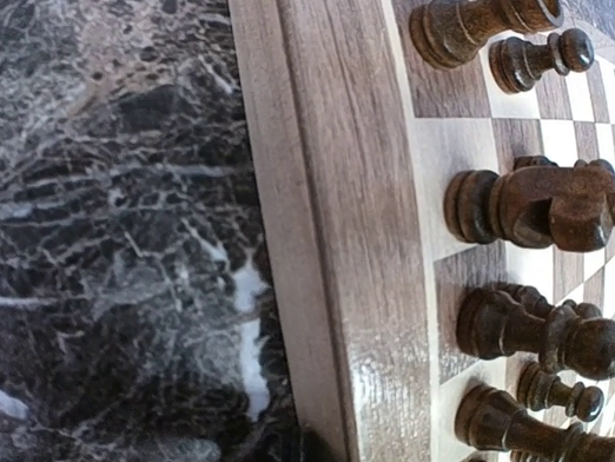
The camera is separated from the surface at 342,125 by 3.0 in.
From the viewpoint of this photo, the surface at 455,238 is 3.6 in away.
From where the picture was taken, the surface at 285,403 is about 3.8 in away.
